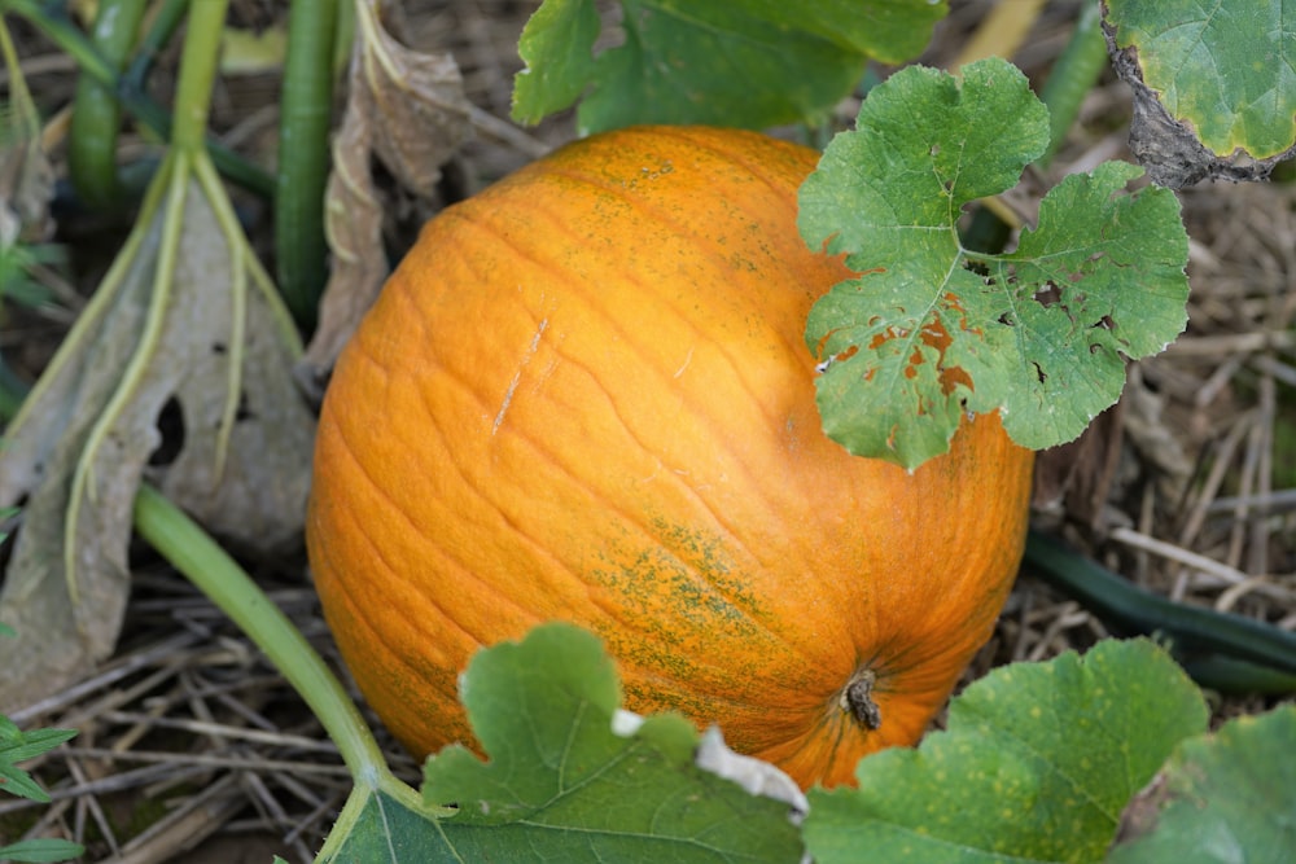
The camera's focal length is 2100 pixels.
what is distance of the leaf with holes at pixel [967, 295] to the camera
~72.2 centimeters
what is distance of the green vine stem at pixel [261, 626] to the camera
~83.3 centimeters
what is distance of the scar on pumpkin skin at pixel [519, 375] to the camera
~75.1 centimeters
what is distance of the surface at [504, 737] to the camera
~66.0 centimeters
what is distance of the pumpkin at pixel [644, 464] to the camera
~72.9 centimeters
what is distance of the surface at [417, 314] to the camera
~79.4 centimeters
